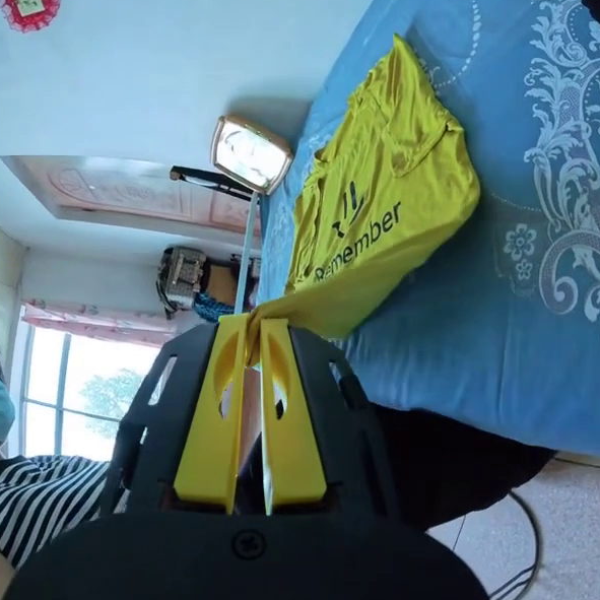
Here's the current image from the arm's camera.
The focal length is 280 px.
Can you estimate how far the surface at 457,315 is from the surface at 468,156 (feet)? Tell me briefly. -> I get 0.7 feet.
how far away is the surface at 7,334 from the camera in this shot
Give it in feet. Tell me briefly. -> The camera is 8.8 feet from the surface at 7,334.
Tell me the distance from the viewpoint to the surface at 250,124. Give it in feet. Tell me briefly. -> It's 3.9 feet away.
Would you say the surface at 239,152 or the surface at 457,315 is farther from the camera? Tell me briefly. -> The surface at 239,152, it's more distant.
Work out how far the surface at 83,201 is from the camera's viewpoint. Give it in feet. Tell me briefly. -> Depth: 7.0 feet.
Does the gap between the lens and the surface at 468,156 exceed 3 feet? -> no
